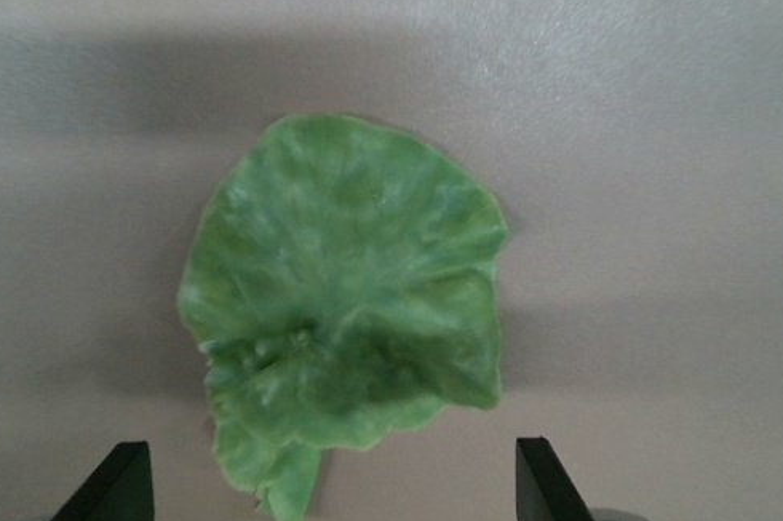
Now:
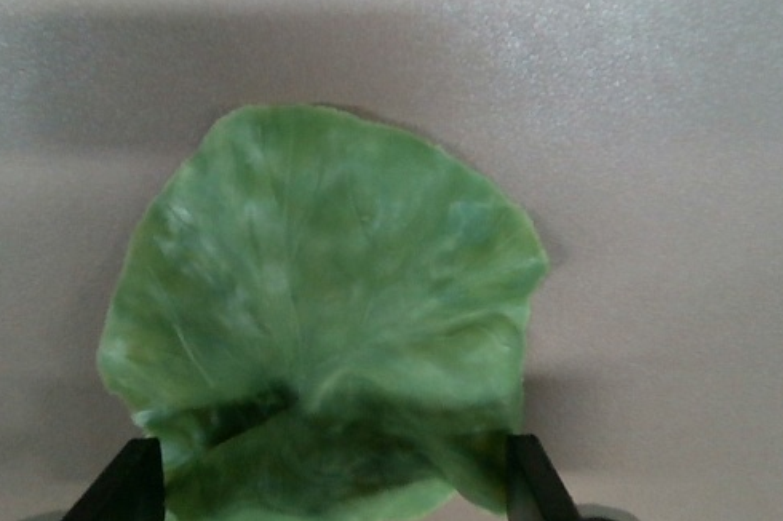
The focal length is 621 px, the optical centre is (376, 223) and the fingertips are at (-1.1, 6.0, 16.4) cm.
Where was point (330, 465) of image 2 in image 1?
[351, 381]
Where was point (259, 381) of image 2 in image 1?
[296, 317]
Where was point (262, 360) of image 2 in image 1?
[299, 301]
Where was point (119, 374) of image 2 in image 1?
[193, 311]
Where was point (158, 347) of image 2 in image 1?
[223, 291]
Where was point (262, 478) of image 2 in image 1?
[300, 390]
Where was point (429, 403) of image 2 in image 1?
[424, 333]
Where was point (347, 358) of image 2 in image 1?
[362, 299]
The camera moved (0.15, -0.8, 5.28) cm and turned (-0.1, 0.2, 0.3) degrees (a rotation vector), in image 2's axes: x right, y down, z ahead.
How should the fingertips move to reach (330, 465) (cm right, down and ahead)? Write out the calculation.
Same point in image 1: (351, 381)
Lens distortion: small
With the camera's turn undone = (351, 381) rotated by (0.1, -0.2, -0.3) degrees = (350, 380)
Parallax in y = 380 - 465 = -85 px
Pixels from centre = 380 - 223 = 157 px
Depth = (focal length · move down - pixels from centre · move ahead) / parallax = (621 · (-0.8) - 157 · 5.28) / (-85) = (-496.8 - 828.96) / (-85) = -1325.76 / (-85) = 15.6 cm
Right of the camera = (x - centre x) · depth / focal length = (330 - 376) · 15.6 / 621 = -1.2 cm
Down from the camera = (y - centre y) · depth / focal length = (465 - 223) · 15.6 / 621 = 6.1 cm
From the fingertips = (right, down, depth) - fingertips = (-1.2, 6.1, 15.6) - (-1.1, 6.0, 16.4) = (-0.1, 0.1, -0.8) cm
Between the fingers? yes
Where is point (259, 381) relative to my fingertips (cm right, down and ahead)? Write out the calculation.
Same point in image 1: (296, 317)
Lens distortion: small
With the camera's turn undone = (296, 317) rotated by (0.1, -0.2, -0.3) degrees = (294, 316)
Parallax in y = 316 - 381 = -65 px
Pixels from centre = 316 - 223 = 93 px
Depth = (focal length · move down - pixels from centre · move ahead) / parallax = (621 · (-0.8) - 93 · 5.28) / (-65) = (-496.8 - 491.04) / (-65) = -987.84 / (-65) = 15.2 cm
Right of the camera = (x - centre x) · depth / focal length = (259 - 376) · 15.2 / 621 = -2.9 cm
Down from the camera = (y - centre y) · depth / focal length = (381 - 223) · 15.2 / 621 = 3.9 cm
From the fingertips = (right, down, depth) - fingertips = (-2.9, 3.9, 15.2) - (-1.1, 6.0, 16.4) = (-1.8, -2.1, -1.2) cm
Between the fingers? no
